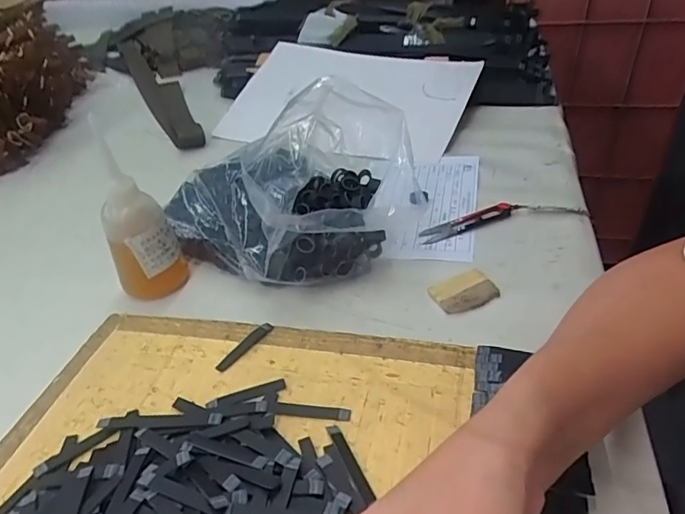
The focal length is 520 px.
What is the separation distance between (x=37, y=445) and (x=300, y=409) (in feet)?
0.64

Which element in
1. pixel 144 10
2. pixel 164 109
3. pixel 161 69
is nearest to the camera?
pixel 164 109

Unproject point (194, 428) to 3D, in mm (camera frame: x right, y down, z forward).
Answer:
(-104, 121, 364)

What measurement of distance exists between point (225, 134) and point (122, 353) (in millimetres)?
604

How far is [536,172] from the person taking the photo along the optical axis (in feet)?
2.05

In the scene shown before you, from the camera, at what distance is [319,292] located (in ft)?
1.59

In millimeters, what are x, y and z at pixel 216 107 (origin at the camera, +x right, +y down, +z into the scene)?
(-231, -274, 947)

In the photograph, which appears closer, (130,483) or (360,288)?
(130,483)

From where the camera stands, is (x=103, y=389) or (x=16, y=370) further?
(x=16, y=370)

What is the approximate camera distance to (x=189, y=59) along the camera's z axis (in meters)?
1.11

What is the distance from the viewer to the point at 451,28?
945 millimetres

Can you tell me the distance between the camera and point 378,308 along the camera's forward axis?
465 mm

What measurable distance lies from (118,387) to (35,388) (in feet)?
0.26

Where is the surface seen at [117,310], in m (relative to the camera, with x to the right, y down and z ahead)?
(-0.222, 0.052, 0.511)

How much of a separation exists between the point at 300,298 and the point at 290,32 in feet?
2.26

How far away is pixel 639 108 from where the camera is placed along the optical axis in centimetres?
140.9

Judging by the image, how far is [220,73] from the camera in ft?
3.02

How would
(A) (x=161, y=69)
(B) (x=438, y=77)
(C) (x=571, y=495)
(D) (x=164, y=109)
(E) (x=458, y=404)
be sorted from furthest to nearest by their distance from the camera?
(A) (x=161, y=69)
(D) (x=164, y=109)
(B) (x=438, y=77)
(E) (x=458, y=404)
(C) (x=571, y=495)

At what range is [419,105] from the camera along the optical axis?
81.0cm

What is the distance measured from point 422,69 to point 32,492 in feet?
2.44

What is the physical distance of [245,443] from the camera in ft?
1.15

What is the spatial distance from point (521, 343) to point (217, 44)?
35.46 inches

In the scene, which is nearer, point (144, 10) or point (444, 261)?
point (444, 261)
